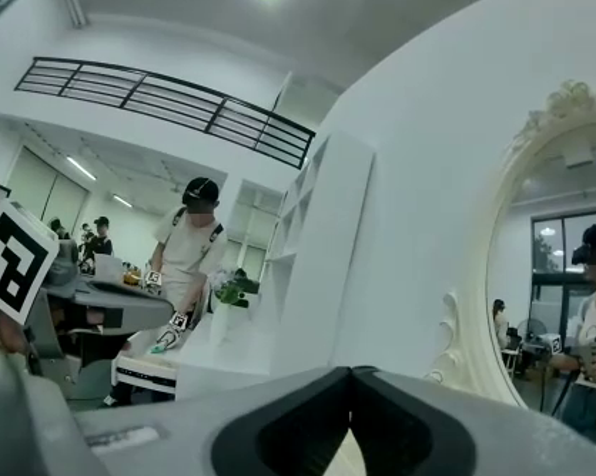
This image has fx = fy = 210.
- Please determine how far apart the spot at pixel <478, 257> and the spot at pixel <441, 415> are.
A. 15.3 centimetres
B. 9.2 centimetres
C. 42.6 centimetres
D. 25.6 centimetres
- C
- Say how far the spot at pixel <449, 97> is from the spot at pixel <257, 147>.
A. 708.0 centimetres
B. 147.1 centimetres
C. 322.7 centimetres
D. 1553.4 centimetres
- C
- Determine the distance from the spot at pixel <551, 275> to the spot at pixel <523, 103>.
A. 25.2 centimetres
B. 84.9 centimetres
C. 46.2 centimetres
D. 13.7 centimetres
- C
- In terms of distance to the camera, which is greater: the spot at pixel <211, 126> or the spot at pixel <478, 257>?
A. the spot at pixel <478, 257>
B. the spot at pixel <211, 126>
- B
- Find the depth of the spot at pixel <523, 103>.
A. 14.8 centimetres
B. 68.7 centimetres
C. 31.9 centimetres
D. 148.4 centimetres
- C
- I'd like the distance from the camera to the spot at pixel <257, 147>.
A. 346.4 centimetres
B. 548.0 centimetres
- A
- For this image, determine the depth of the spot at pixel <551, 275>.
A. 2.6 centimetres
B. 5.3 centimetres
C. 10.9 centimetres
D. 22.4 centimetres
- D
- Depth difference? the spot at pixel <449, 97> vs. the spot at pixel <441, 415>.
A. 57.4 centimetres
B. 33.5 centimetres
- A
